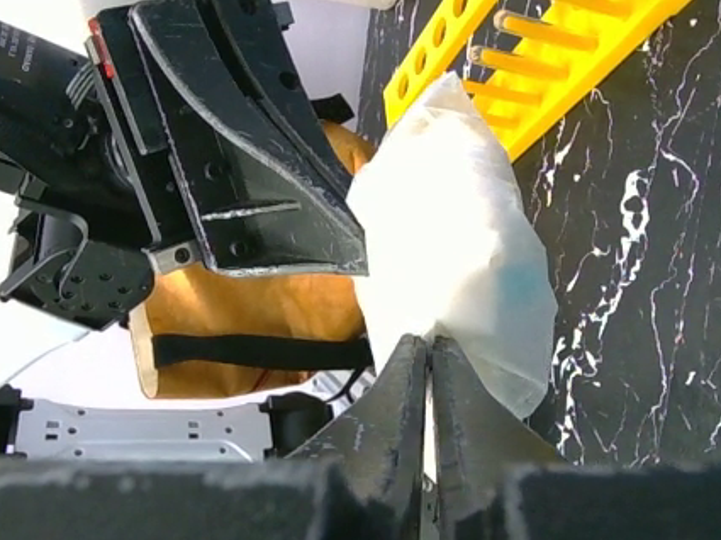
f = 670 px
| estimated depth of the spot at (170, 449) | 57.0 cm |
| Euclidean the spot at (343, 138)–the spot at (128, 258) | 35.3 cm |
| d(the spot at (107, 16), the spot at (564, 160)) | 32.7 cm |
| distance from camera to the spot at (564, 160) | 46.5 cm |
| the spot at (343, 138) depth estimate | 67.0 cm |
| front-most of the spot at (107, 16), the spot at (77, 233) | the spot at (107, 16) |
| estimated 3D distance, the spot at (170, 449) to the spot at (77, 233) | 27.5 cm |
